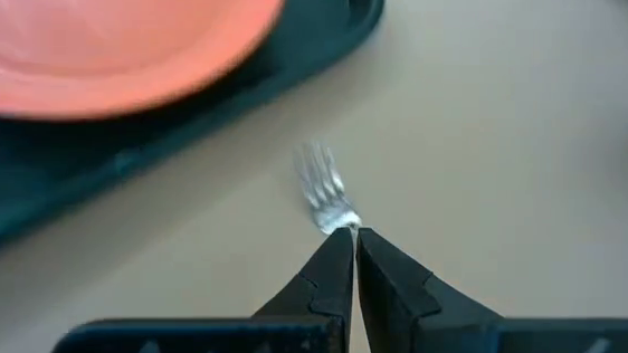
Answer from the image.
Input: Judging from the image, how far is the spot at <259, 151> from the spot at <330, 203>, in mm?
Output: Around 59 millimetres.
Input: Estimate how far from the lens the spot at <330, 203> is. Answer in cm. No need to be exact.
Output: 25 centimetres, roughly.
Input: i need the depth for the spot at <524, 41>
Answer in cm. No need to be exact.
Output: Close to 37 centimetres.
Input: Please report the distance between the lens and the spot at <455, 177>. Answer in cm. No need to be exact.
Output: 29 centimetres from the camera.
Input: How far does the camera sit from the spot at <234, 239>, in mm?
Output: I'd say 226 millimetres.
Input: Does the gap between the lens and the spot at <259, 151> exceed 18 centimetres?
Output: yes
